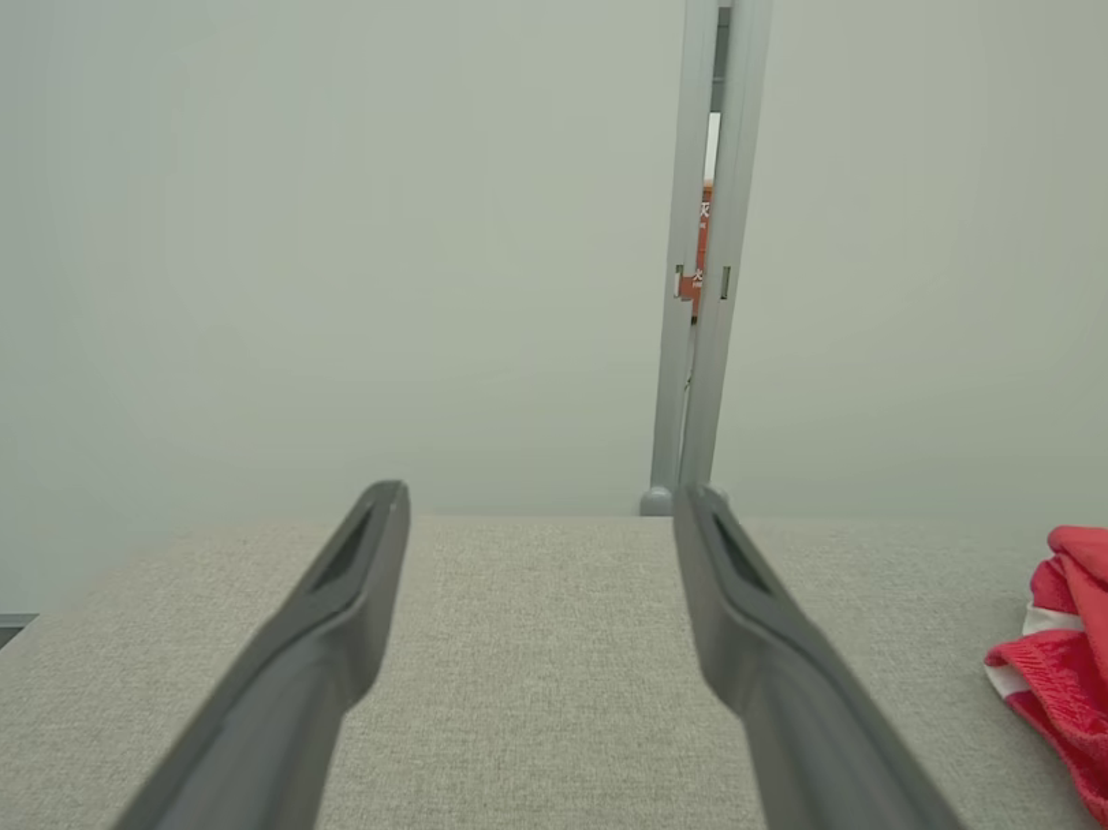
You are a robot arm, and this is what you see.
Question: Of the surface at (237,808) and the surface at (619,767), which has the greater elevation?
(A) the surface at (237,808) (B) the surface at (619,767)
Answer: A

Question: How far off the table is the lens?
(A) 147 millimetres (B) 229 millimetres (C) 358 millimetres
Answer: B

